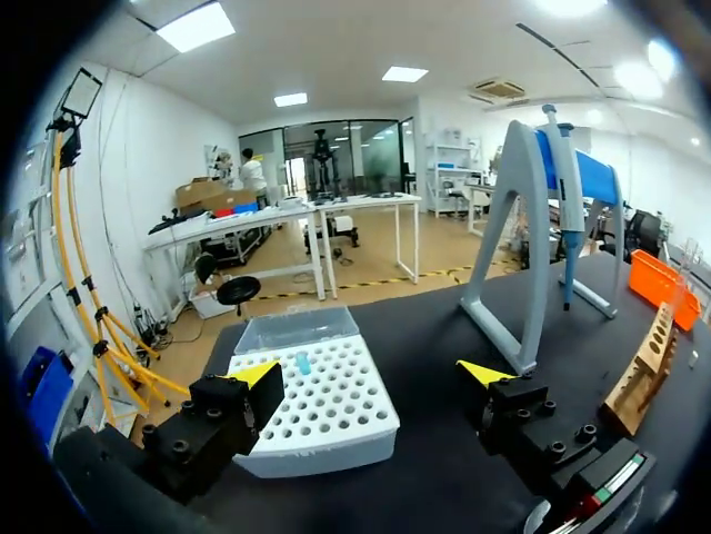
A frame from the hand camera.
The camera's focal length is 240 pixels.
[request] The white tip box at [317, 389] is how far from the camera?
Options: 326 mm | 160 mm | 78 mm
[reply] 160 mm
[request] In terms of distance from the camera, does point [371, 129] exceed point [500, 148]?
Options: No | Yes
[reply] Yes
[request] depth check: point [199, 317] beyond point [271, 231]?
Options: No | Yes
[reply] No
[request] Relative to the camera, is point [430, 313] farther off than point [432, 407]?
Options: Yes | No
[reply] Yes
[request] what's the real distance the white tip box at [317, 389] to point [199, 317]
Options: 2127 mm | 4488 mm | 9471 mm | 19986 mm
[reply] 2127 mm
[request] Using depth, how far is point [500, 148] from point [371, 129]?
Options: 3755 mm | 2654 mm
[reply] 3755 mm
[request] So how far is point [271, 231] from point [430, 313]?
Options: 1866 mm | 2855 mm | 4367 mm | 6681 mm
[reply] 4367 mm
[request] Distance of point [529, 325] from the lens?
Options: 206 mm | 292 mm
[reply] 206 mm
